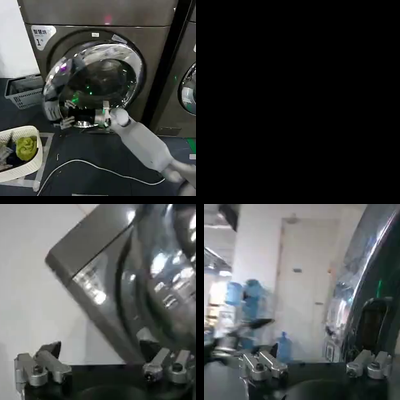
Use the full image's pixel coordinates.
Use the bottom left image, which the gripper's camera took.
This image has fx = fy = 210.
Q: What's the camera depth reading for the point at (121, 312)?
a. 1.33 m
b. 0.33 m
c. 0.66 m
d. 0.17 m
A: c. 0.66 m
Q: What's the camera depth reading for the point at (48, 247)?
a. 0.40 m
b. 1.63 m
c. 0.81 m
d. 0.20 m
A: b. 1.63 m
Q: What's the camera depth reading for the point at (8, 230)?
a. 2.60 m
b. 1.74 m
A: b. 1.74 m
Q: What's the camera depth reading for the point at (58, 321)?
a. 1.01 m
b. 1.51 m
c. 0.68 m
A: b. 1.51 m
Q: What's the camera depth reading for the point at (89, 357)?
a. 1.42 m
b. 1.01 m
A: a. 1.42 m
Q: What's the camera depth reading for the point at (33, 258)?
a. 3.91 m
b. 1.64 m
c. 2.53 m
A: b. 1.64 m
